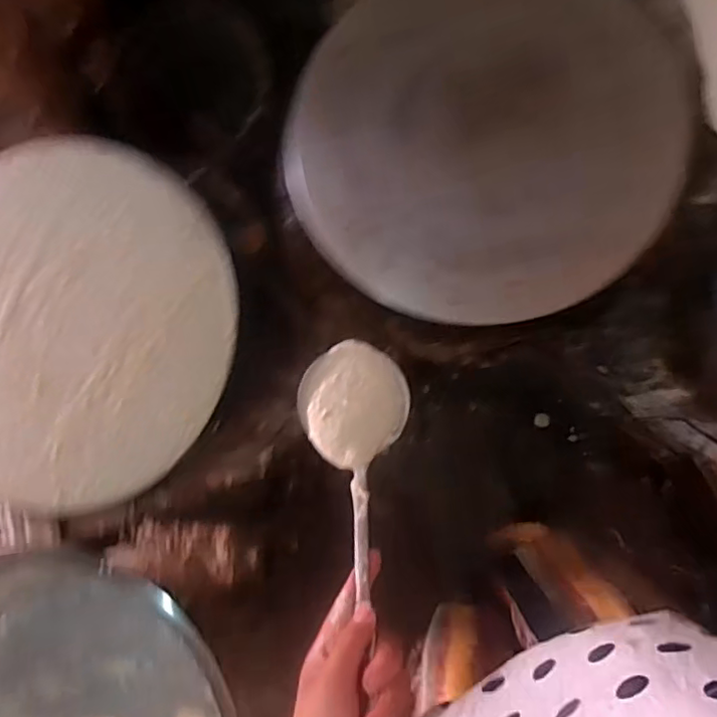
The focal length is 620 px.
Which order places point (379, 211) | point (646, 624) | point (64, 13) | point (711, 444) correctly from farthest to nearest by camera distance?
point (64, 13), point (711, 444), point (379, 211), point (646, 624)

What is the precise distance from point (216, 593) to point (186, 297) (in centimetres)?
60.3

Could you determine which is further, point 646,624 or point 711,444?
point 711,444

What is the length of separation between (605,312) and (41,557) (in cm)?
96.0

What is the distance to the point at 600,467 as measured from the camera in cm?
134.6

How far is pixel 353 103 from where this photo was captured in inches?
24.56

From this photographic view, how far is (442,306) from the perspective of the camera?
0.603 m

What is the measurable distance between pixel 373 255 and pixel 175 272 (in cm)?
19.9

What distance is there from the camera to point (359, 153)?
0.625 meters

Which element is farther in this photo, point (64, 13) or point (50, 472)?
point (64, 13)

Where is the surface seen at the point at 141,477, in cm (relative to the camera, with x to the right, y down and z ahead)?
(-21.9, 12.3, 62.3)

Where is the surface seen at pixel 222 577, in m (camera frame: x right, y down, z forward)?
(-0.232, 0.381, 1.039)

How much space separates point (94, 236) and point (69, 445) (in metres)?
0.214

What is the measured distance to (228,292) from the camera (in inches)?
24.86

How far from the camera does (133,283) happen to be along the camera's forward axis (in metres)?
0.631

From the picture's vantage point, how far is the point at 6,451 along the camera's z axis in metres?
0.635

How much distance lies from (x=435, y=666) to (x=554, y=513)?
2.791ft

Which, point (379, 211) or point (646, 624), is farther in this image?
point (379, 211)

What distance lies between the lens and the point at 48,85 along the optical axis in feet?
3.450

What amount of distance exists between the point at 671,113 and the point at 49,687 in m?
1.104

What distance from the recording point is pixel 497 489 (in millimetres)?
1401

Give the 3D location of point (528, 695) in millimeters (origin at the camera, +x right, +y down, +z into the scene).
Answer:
(98, 196, 340)

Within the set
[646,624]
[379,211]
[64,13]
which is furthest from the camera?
[64,13]
